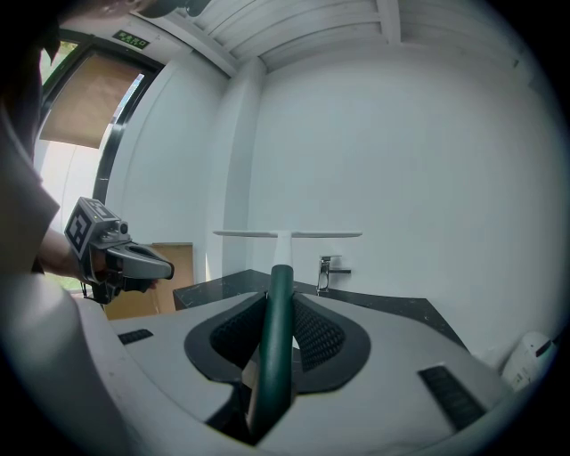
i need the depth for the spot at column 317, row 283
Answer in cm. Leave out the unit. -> 65.3
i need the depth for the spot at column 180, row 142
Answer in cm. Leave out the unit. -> 70.5
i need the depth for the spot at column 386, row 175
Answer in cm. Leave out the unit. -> 51.6
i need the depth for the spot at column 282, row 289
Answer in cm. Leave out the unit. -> 10.7
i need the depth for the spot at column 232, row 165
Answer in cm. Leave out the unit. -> 75.1
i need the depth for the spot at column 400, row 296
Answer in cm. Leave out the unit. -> 45.9
